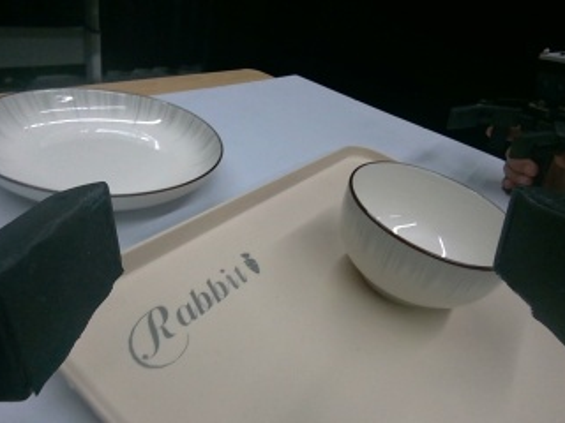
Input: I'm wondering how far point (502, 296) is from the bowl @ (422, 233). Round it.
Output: Approximately 3 inches.
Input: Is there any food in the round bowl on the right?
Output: No, the bowl on the right is empty.
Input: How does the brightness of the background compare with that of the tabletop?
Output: The background is very dark, while the tabletop is much brighter.
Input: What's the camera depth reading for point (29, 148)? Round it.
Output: Approximately 12 inches.
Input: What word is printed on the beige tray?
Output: The word printed on the tray is "Rabbit".
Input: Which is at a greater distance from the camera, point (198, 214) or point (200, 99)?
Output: Point (200, 99).
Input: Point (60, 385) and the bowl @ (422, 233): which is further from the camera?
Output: The bowl @ (422, 233).
